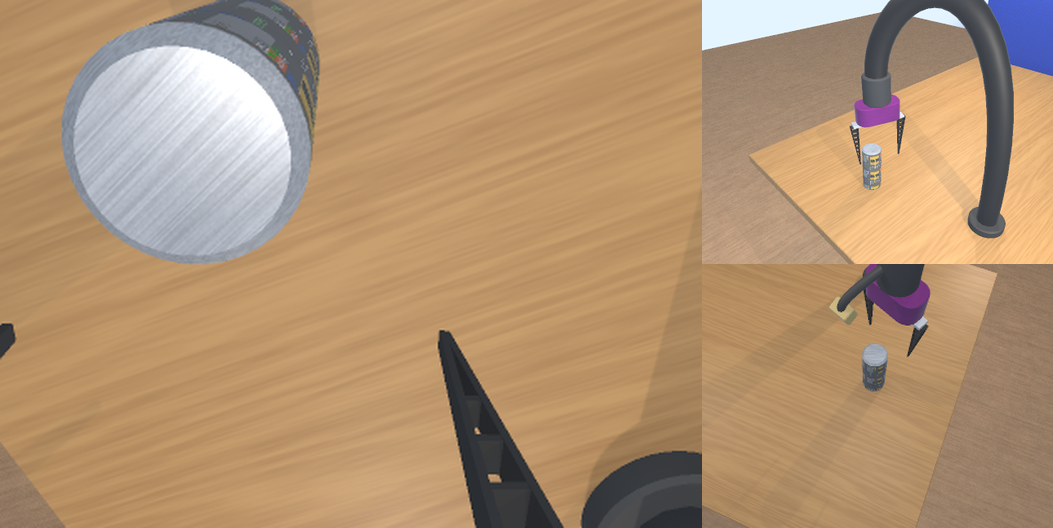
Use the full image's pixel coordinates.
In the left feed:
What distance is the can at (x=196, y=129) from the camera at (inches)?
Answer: 5.0 inches
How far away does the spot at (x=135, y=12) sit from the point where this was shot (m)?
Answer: 0.241 metres
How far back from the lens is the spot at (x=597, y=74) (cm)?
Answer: 25.7 centimetres
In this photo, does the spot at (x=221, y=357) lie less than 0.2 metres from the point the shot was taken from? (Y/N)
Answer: N
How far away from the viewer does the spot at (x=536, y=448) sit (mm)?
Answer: 342 millimetres
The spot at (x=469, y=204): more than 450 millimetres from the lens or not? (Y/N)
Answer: N
